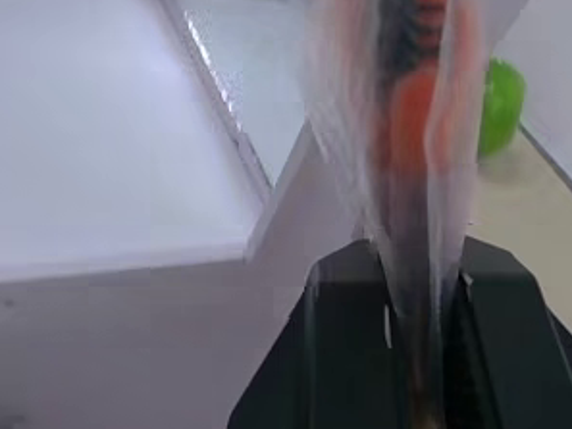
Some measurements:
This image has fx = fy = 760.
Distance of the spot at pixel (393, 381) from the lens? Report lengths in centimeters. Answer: 6.5 cm, roughly.
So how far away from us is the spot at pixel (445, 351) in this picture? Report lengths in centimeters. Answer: Around 7.4 cm.
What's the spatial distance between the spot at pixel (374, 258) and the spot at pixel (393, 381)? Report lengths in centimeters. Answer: Best guess: 1.7 cm.
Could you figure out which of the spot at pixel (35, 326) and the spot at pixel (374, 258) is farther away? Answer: The more distant is the spot at pixel (35, 326).
